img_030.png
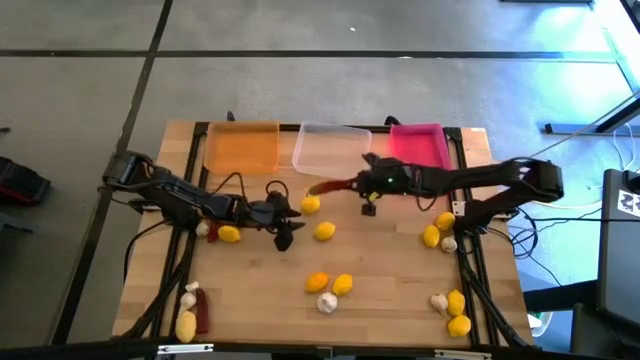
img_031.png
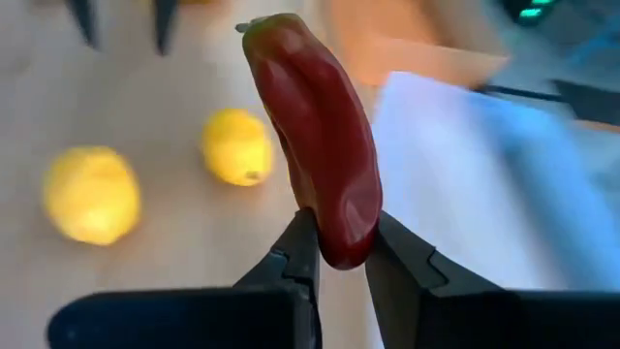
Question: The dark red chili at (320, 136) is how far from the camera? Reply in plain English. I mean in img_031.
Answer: The z-distance from the camera to the dark red chili at (320, 136) is 0.092 metres.

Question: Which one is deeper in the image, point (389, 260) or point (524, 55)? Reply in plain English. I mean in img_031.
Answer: Between point (524, 55) and point (389, 260), the object deeper in the scene is point (524, 55).

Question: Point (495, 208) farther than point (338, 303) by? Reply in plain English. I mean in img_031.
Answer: With point (338, 303) set to zero depth, point (495, 208) sits at 0.089 metres.

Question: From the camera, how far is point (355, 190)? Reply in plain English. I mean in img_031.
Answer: Point (355, 190) is at a depth of 0.088 metres.

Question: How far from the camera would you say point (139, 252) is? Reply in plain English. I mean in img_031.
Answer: The distance between the lens and point (139, 252) is 0.208 metres.

